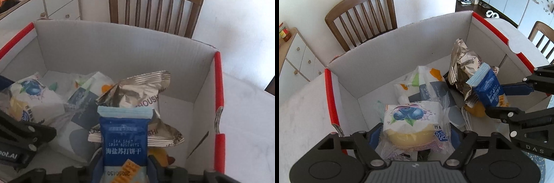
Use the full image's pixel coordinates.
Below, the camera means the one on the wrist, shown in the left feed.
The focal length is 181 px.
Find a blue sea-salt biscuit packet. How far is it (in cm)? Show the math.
Position in the image: (125, 143)
Endpoints: (103, 152), (147, 152)
Size in pixels = 147 - 103 = 44 px
True size: about 3.5 cm
Depth = focal length * true size / size in pixels = 181 * 3.5 / 44 = 14.4 cm
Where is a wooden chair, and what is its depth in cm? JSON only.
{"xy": [158, 11], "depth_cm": 81.4}
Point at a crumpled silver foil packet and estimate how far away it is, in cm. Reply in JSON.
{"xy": [142, 92], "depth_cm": 18.4}
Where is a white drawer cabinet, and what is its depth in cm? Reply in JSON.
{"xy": [59, 4], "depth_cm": 76.3}
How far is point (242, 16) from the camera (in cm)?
68.5
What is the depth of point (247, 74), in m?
0.948
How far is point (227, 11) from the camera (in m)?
0.705
